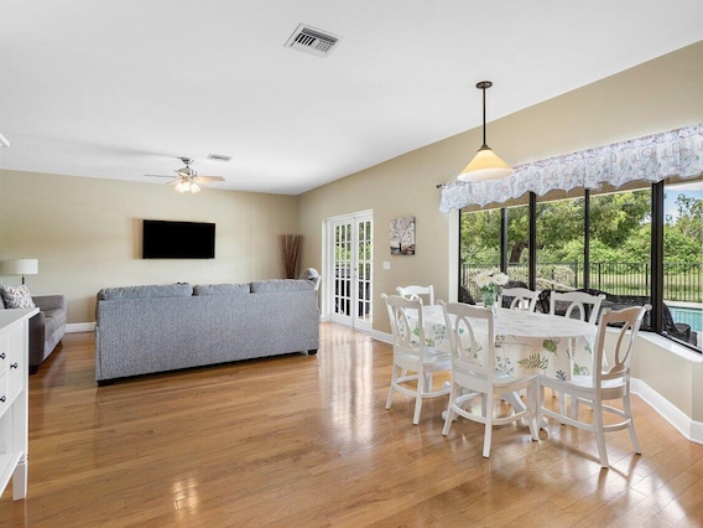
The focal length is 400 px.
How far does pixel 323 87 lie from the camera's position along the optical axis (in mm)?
3271

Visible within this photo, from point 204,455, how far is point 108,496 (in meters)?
0.53

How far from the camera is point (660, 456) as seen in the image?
2309 mm

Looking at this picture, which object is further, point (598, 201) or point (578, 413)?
point (598, 201)

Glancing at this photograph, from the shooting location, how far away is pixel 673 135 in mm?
2696

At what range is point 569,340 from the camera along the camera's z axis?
242cm

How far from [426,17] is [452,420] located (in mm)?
2631

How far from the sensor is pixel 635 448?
2.34 m

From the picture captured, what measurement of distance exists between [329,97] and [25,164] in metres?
5.13

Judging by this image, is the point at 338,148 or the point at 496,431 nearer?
the point at 496,431

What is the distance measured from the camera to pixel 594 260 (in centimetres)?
358

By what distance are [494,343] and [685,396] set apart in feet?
4.92

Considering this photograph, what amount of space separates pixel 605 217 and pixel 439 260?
1793 mm

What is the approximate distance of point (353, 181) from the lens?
21.4 feet

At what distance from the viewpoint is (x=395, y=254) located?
18.1 feet

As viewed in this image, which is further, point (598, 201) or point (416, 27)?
point (598, 201)

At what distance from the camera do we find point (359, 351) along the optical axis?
507 centimetres

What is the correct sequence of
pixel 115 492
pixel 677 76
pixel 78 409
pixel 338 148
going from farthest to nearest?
1. pixel 338 148
2. pixel 78 409
3. pixel 677 76
4. pixel 115 492

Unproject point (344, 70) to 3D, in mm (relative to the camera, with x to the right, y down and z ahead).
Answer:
(-47, -1451, 2974)

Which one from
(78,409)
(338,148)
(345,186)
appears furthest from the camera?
(345,186)

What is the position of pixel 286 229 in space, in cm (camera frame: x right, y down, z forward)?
(-137, -72, 848)

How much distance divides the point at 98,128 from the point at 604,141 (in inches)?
193

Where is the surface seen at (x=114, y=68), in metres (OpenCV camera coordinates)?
(-1.73, -1.43, 2.99)
